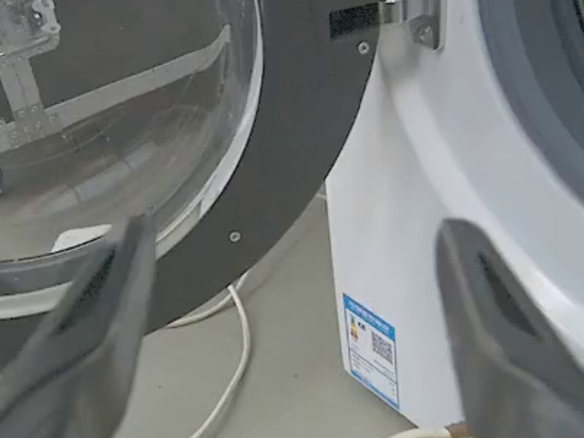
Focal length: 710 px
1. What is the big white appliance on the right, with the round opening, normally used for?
It is a laundry machine, normally used for washing or drying clothes.
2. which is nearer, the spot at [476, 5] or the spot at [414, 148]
I'd say the spot at [476, 5].
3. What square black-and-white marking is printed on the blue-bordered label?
It has a QR code printed on it.
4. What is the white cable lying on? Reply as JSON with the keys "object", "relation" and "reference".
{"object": "white cable", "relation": "on", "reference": "floor"}
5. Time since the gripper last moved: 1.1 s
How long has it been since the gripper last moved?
It has been 1.1 s since the gripper last moved.
